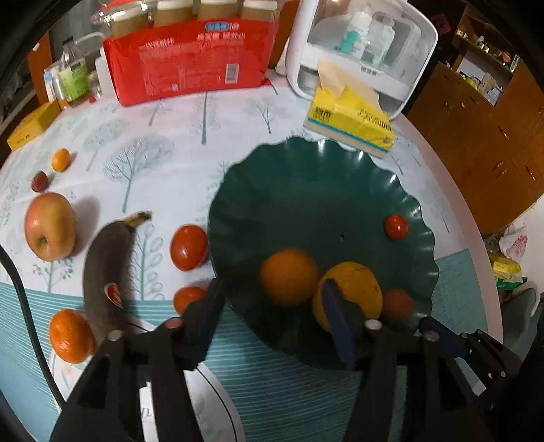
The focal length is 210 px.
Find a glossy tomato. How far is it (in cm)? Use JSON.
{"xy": [189, 247], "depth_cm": 14.6}
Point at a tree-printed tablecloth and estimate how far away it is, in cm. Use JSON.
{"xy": [177, 143], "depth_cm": 23.3}
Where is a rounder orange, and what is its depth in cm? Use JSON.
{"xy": [289, 277], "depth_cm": 13.7}
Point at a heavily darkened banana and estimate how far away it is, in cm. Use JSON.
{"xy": [105, 272], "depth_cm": 12.4}
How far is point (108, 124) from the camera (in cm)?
23.9
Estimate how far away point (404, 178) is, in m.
0.281
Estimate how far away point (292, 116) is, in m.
0.300
